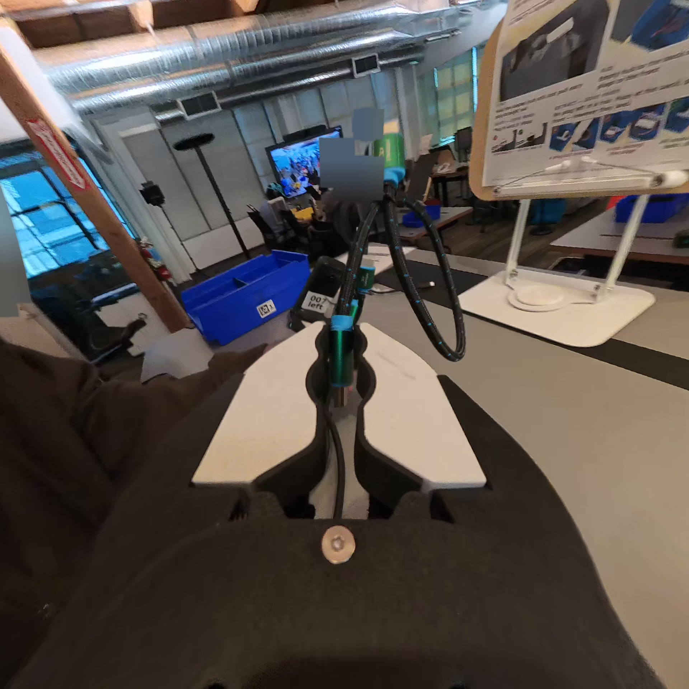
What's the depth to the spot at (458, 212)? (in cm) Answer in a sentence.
Its depth is about 258.5 cm.
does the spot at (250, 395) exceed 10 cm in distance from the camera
nope
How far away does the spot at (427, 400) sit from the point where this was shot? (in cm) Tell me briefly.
About 8.5 cm from the camera.
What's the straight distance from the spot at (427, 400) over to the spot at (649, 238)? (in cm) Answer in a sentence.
I get 189.2 cm.
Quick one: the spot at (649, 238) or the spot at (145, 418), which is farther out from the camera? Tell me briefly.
The spot at (649, 238), by depth.
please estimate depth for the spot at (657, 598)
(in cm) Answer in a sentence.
That's 18.2 cm.
